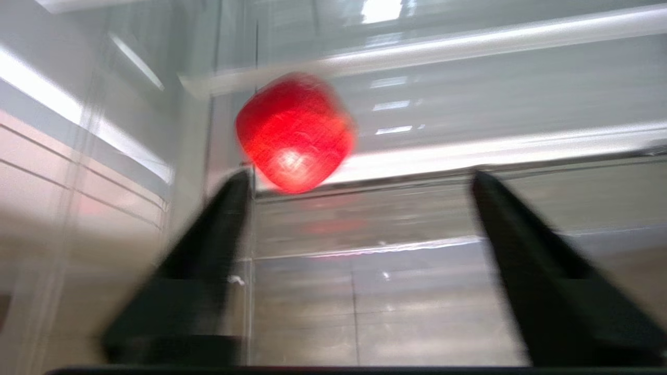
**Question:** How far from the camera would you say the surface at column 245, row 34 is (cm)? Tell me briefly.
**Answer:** 35.9cm from the camera.

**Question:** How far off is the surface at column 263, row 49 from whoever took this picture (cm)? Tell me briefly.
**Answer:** Roughly 37.1cm.

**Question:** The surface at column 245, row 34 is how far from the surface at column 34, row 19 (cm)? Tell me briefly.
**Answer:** Best guess: 18.8cm.

